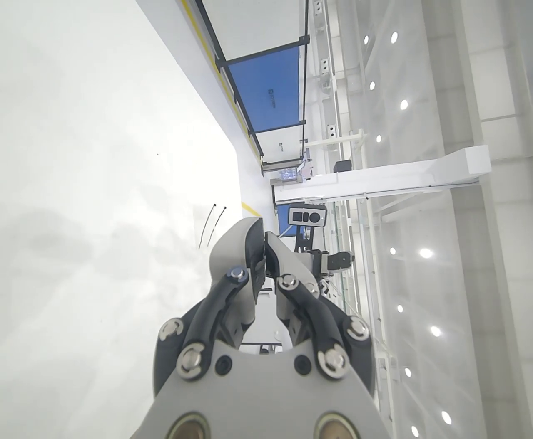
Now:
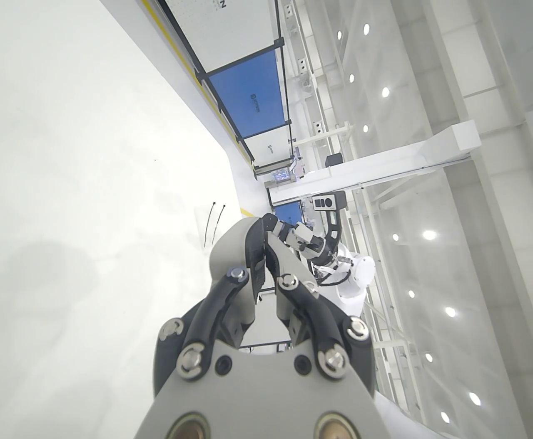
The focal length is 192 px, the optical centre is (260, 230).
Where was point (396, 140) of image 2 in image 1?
[408, 155]
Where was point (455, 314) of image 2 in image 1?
[439, 334]
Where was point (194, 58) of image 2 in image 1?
[215, 43]
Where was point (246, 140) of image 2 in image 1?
[258, 135]
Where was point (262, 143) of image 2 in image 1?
[273, 140]
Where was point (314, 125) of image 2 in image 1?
[328, 128]
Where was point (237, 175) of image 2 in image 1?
[244, 168]
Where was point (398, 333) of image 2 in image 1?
[381, 346]
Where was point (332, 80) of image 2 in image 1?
[353, 84]
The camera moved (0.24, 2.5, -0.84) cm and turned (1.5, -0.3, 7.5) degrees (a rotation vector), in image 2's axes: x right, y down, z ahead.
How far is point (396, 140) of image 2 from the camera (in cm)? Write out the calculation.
In image 1: (408, 155)
Lens distortion: small
Corrected for the turn = (408, 155) rotated by (-1.5, 0.3, -7.5) degrees = (397, 142)
Disparity in y = 142 − 140 = 2 px, too small to triangulate
Depth ≈ 327.7 cm
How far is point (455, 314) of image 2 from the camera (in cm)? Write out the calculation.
In image 1: (439, 334)
Lens distortion: too large to triangulate
Depth ≈ 296.2 cm
